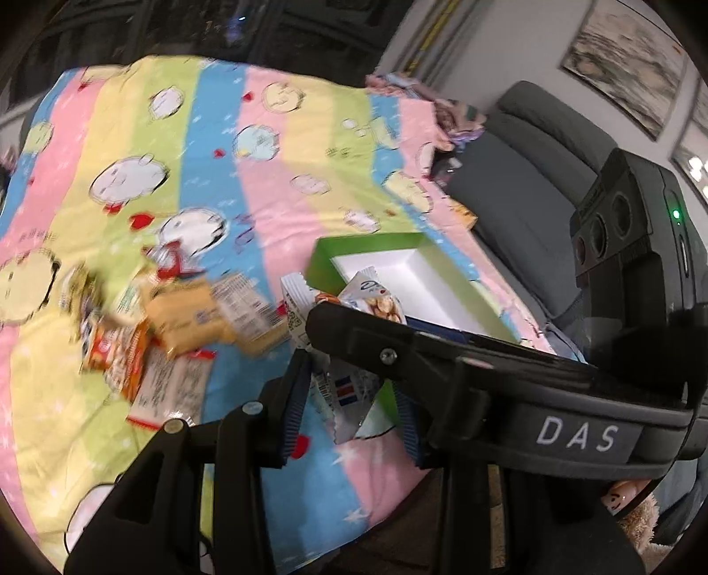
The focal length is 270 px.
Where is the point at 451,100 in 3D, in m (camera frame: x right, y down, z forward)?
(0.446, -0.876, 0.978)

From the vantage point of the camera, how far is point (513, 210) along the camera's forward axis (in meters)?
0.725

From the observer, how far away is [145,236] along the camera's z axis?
285 mm

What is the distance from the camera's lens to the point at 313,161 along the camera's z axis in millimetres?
607

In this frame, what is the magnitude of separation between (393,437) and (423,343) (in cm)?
22.8

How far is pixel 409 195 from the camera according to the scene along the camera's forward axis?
28.57 inches

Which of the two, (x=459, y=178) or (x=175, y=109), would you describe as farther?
(x=459, y=178)

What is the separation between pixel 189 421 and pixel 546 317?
0.920 m

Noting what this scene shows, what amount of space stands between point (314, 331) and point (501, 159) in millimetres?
991

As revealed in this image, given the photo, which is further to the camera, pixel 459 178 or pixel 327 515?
pixel 459 178

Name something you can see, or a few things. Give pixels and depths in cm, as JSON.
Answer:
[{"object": "striped cartoon blanket", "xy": [221, 133], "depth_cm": 46.9}, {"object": "grey sofa", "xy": [531, 155], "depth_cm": 75.9}, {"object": "green box", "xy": [367, 243], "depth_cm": 37.4}]

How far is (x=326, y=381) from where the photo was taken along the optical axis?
10.2 cm

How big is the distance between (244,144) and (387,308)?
0.579m

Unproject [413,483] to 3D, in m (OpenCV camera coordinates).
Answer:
(0.061, 0.203, 0.227)

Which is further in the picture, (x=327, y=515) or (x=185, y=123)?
(x=185, y=123)

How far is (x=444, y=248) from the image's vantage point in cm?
59.3

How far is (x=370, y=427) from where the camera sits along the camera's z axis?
0.815 feet

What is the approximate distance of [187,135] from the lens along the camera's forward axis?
422 mm
